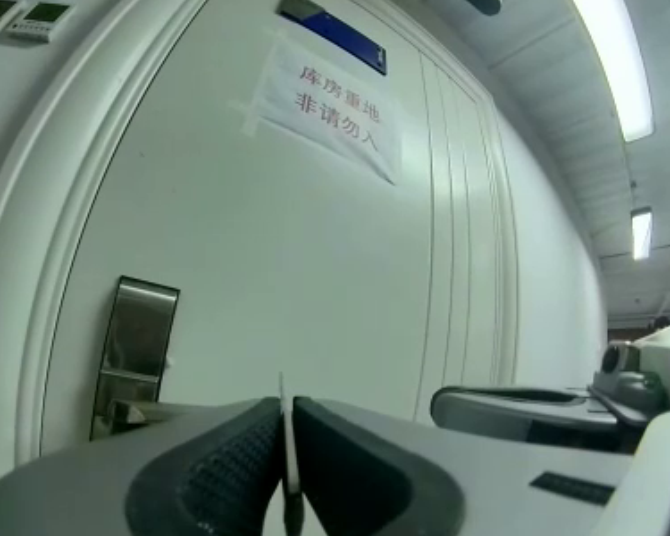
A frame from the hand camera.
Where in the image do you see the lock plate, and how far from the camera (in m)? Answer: (136, 352), 0.23 metres
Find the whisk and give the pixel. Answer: no whisk in this image
